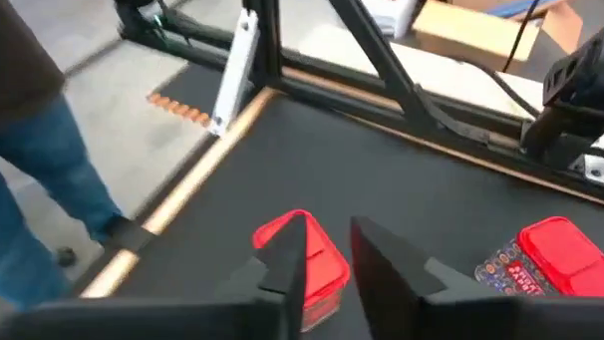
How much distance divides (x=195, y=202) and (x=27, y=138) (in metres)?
0.499

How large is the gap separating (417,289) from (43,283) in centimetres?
95.5

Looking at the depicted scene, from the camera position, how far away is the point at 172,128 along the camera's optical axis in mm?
1538

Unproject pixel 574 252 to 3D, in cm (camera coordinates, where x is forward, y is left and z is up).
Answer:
(22.9, -19.3, -5.9)

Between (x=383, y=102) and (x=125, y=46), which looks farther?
(x=125, y=46)

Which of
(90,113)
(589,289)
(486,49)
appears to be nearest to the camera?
(589,289)

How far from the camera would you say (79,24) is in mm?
2135

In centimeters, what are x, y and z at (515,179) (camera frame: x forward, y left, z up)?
(37.0, -24.5, -1.1)

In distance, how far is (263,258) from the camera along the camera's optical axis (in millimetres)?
74

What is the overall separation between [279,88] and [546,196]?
350 mm

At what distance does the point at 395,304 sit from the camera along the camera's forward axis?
0.068 meters

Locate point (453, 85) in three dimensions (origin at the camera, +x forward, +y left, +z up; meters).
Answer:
(0.473, -0.222, 0.124)

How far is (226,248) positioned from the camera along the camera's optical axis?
316 mm

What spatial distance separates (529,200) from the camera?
35.3 centimetres

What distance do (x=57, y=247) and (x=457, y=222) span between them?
130.4cm

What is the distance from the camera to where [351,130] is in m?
0.417

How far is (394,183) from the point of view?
36.6 centimetres

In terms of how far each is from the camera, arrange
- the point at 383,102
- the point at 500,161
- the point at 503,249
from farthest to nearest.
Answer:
1. the point at 383,102
2. the point at 500,161
3. the point at 503,249

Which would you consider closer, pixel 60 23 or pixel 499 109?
pixel 499 109

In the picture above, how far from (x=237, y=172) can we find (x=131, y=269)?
14.6 centimetres

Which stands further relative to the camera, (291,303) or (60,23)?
(60,23)

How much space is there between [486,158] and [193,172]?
34.4 cm

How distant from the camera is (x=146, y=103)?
164.7 cm
